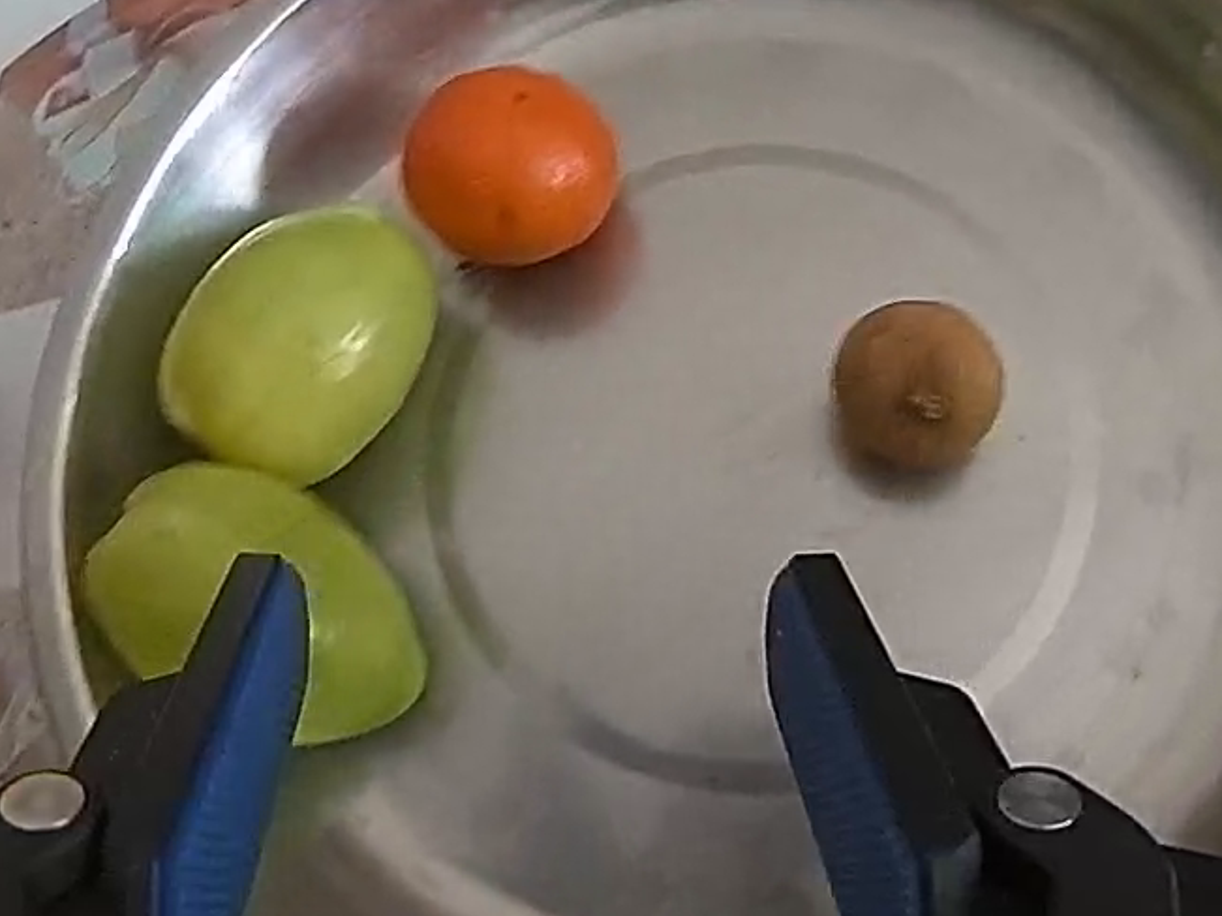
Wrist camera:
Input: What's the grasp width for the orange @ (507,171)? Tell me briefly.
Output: About 3.7 cm across.
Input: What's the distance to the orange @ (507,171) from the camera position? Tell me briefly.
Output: Roughly 19.0 cm from the viewpoint.
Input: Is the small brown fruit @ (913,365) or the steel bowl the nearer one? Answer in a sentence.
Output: It looks like the small brown fruit is nearer.
